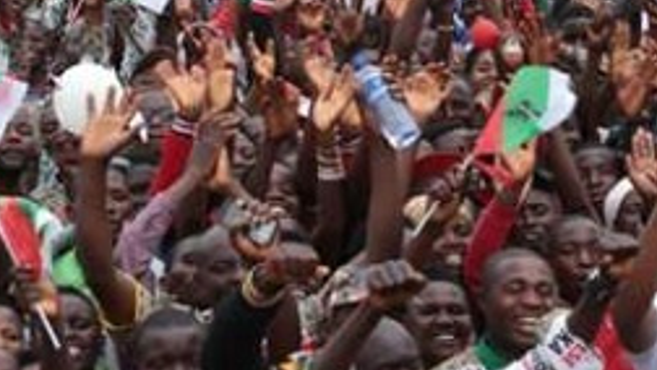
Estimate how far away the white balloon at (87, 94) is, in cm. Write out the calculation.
Endpoints: (59, 126), (115, 71)
Physical size ~ 20.0 cm
Apparent size = sqrt((115 - 59)**2 + (126 - 71)**2) = 78 px
Focal length ~ 2400 px
Depth = focal length * physical size / apparent size = 2400 * 20.0 / 78 = 615.4 cm
